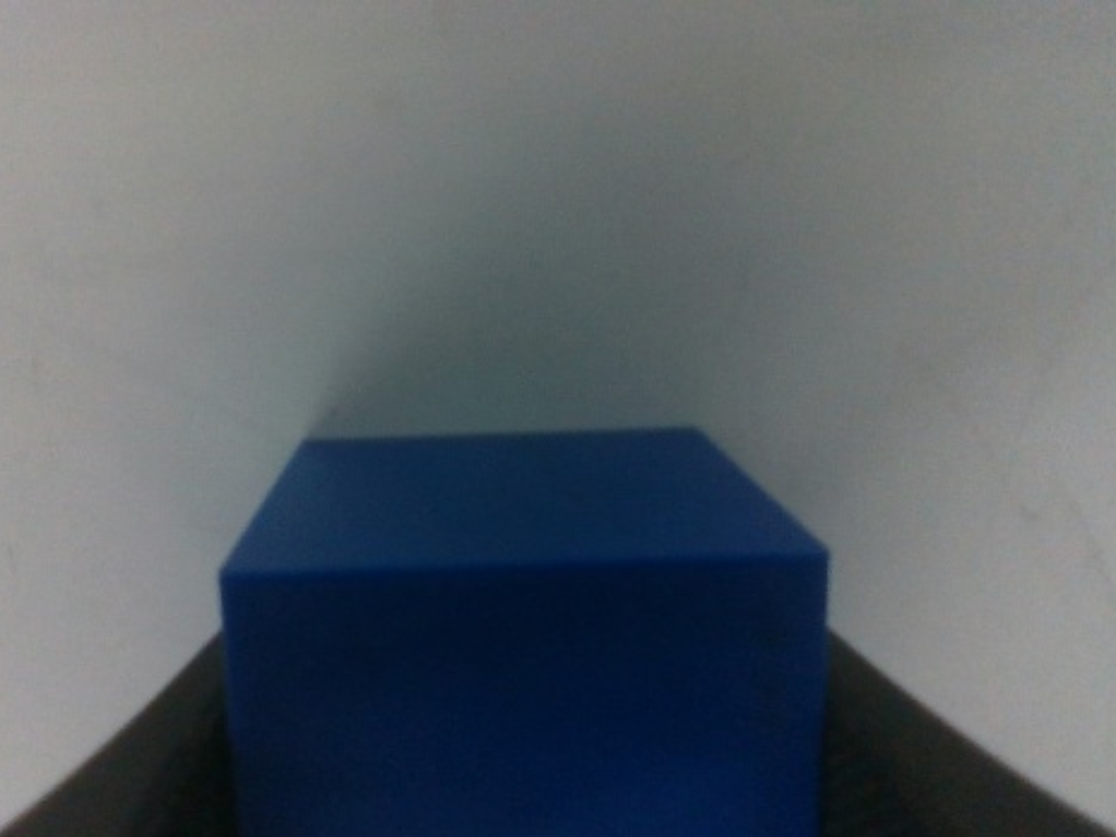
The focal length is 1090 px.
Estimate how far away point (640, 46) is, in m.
0.14
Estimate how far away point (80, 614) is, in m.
0.15
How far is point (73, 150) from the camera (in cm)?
13.8
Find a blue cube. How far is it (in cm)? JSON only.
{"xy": [523, 604], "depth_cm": 9.7}
